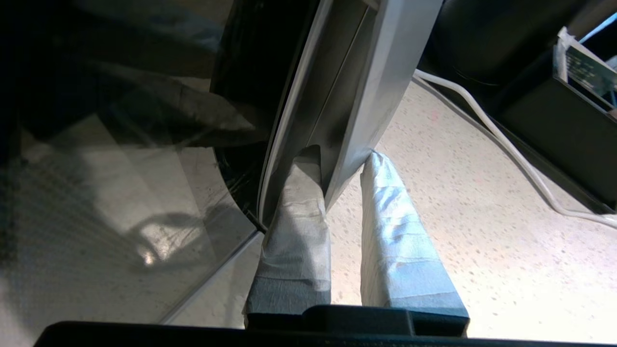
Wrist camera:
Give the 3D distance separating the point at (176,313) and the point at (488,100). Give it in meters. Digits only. 0.391
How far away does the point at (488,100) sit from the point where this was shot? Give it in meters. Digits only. 0.366
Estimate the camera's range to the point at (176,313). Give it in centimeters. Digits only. 23.1
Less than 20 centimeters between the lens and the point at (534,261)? no
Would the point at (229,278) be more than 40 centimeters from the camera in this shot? no
